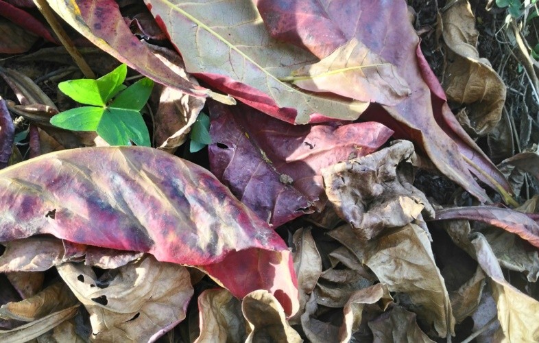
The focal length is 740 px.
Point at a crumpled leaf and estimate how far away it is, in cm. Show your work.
Location: (282, 158)
Edges: (210, 161), (389, 136)
Span in pixels = sqrt((389 - 210)**2 + (161 - 136)**2) = 181 px
Real span ~ 11.6 cm
Distance from the camera = focal length * real span / span in pixels = 740 * 11.6 / 181 = 47.4 cm
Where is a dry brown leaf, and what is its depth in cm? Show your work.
Location: (354, 75)
Edges: (292, 72), (407, 83)
Span in pixels = sqrt((407 - 292)**2 + (83 - 72)**2) = 116 px
Real span ~ 7.3 cm
Distance from the camera = focal length * real span / span in pixels = 740 * 7.3 / 116 = 46.6 cm
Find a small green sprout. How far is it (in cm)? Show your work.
Location: (107, 108)
Edges: (51, 118), (140, 112)
Span in pixels = sqrt((140 - 51)**2 + (118 - 112)**2) = 89 px
Real span ~ 5.6 cm
Distance from the camera = focal length * real span / span in pixels = 740 * 5.6 / 89 = 46.6 cm
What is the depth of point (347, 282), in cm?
48.1
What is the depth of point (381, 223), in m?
0.460
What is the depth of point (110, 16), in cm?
45.6
